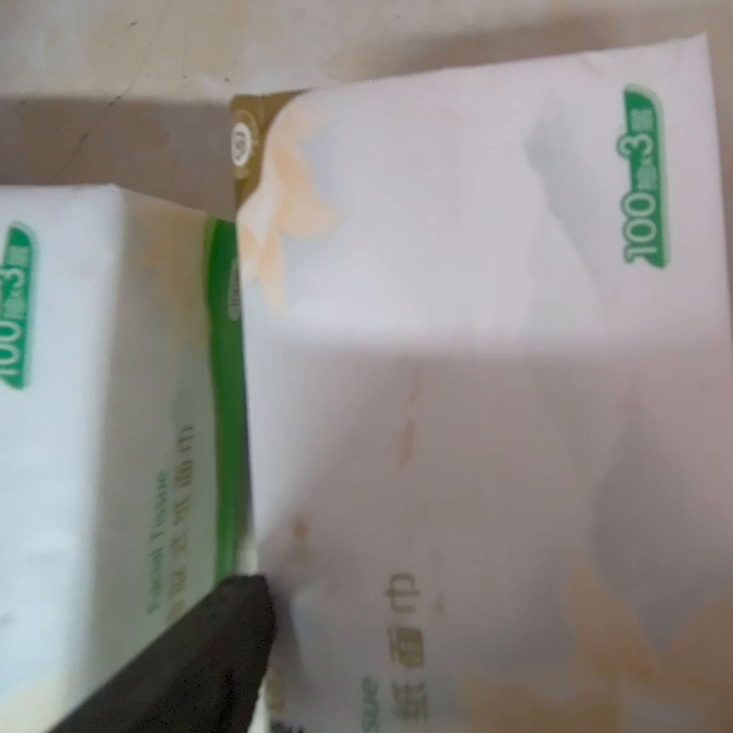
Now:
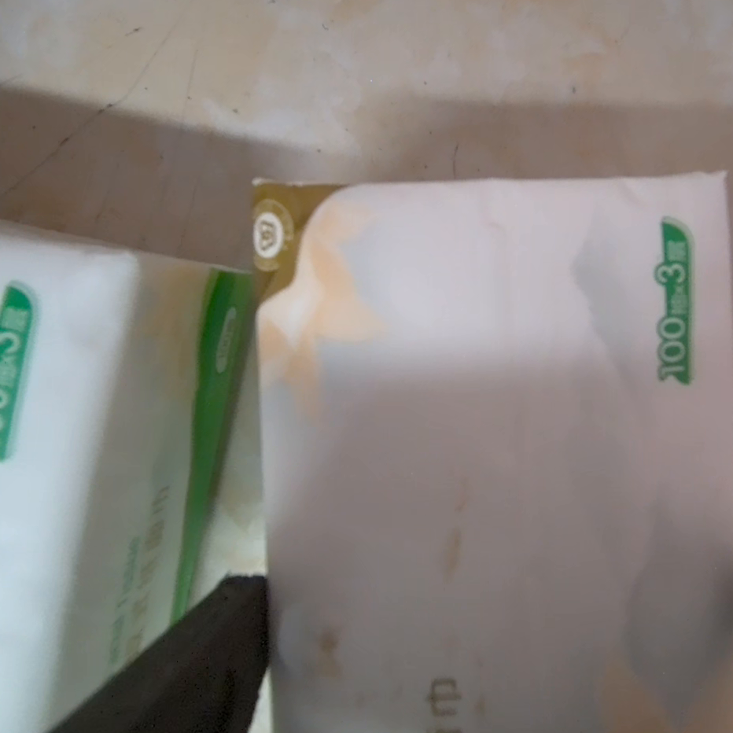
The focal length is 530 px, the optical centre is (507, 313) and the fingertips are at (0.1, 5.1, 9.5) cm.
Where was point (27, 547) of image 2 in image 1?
[53, 469]
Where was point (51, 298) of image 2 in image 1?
[47, 233]
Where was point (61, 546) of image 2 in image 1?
[83, 466]
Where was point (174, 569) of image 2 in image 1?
[213, 512]
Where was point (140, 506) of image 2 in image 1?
[163, 439]
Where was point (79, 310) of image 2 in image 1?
[74, 242]
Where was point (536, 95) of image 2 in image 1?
[509, 6]
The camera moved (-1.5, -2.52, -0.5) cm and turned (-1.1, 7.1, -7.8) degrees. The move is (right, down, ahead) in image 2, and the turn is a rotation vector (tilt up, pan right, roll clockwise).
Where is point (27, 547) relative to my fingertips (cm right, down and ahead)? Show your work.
In image 1: (53, 469)
Lens distortion: small
Corrected for the turn = (53, 469) rotated by (1.1, -7.1, 7.8) degrees = (-92, 402)
Parallax in y = 402 - 547 = -145 px
Pixels from centre = 402 - 313 = 89 px
Depth = (focal length * move down - pixels from centre * move ahead) / parallax = (530 * (-2.52) - 89 * (-0.5)) / (-145) = (-1335.6 - (-44.5)) / (-145) = -1291.1 / (-145) = 8.9 cm
Right of the camera ~ -8.1 cm
Down from the camera ~ 3.7 cm
From the fingertips = (right, down, depth) - fingertips = (-8.1, 3.7, 8.9) - (0.1, 5.1, 9.5) = (-8.2, -1.4, -0.6) cm
Would closing now pinch that exact spot? no
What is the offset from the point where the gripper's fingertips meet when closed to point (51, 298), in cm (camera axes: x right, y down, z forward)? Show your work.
In image 1: (47, 233)
Lens distortion: small
Corrected for the turn = (47, 233) rotated by (1.1, -7.1, 7.8) degrees = (-66, 137)
Parallax in y = 137 - 298 = -161 px
Pixels from centre = 137 - 313 = -176 px
Depth = (focal length * move down - pixels from centre * move ahead) / parallax = (530 * (-2.52) - (-176) * (-0.5)) / (-161) = (-1335.6 - 88) / (-161) = -1423.6 / (-161) = 8.8 cm
Right of the camera = (x - centre x) * depth / focal length = (51 - 507) * 8.8 / 530 = -7.6 cm
Down from the camera = (y - centre y) * depth / focal length = (298 - 313) * 8.8 / 530 = -0.2 cm
From the fingertips = (right, down, depth) - fingertips = (-7.6, -0.2, 8.8) - (0.1, 5.1, 9.5) = (-7.7, -5.3, -0.7) cm
Would closing now pinch that exact spot? no
